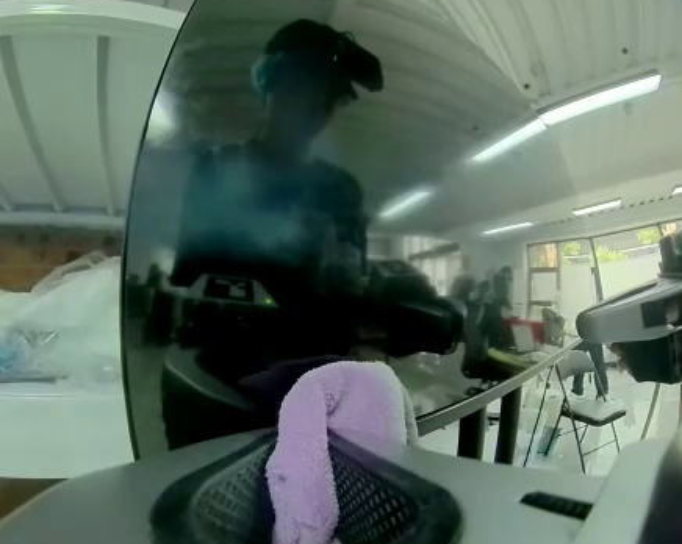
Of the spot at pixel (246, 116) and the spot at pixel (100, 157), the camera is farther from the spot at pixel (100, 157).
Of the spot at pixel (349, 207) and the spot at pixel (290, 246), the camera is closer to the spot at pixel (290, 246).
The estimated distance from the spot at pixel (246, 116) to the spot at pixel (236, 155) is 3 centimetres.
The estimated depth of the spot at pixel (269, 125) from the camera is 13 centimetres.
